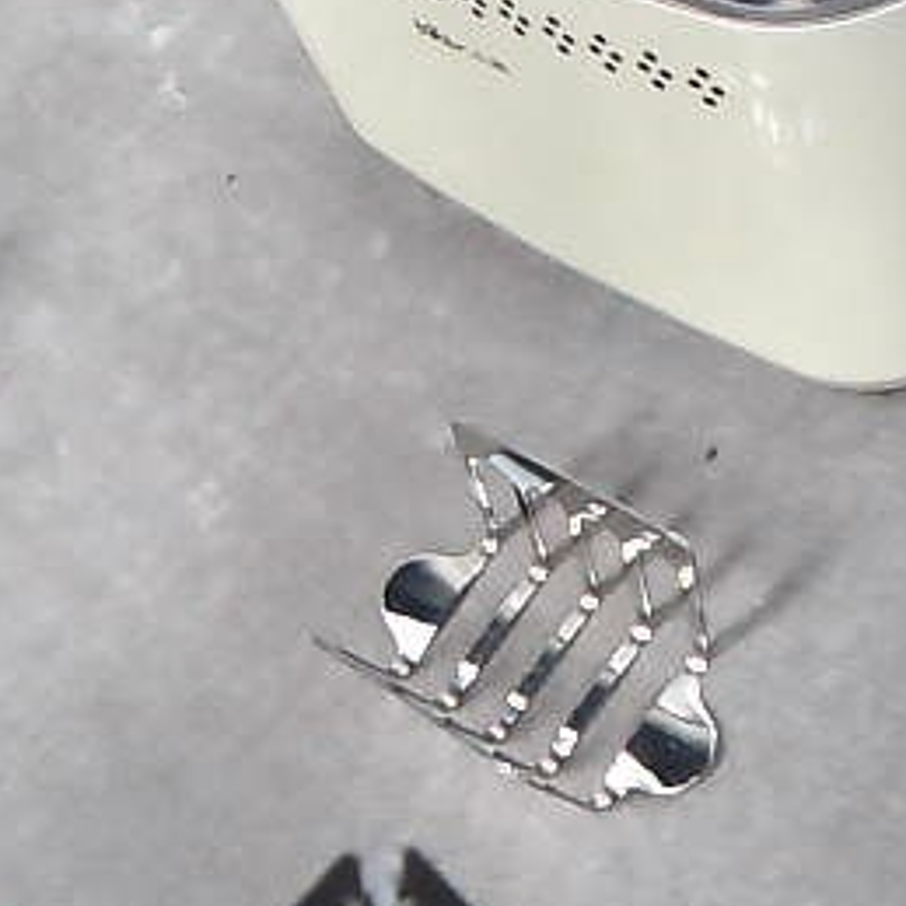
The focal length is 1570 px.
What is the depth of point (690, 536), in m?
0.461
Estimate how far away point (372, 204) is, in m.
0.545
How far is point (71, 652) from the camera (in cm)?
52.0
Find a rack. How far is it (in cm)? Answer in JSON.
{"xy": [554, 631], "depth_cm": 46.5}
